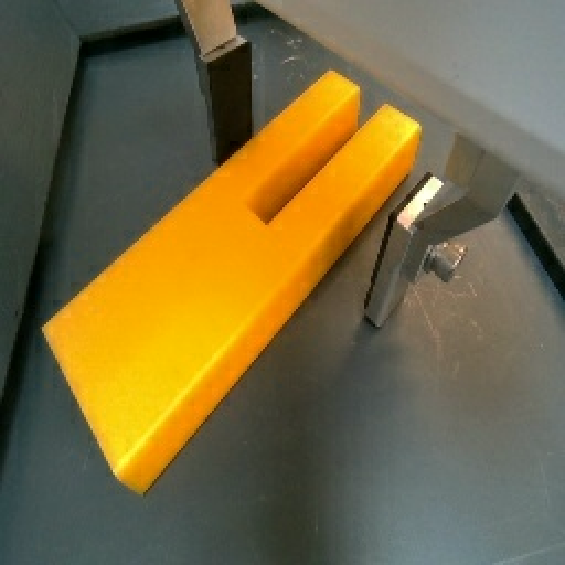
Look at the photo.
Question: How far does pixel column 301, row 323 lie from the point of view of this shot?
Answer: 13.3 centimetres

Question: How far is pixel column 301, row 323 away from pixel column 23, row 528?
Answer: 10.3 centimetres

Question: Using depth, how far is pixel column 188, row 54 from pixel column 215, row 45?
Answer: 10.1 centimetres

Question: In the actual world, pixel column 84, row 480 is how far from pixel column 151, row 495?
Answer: 2.3 centimetres

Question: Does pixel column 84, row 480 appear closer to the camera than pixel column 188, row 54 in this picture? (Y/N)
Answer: Y

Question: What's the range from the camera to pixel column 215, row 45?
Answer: 13.5 centimetres

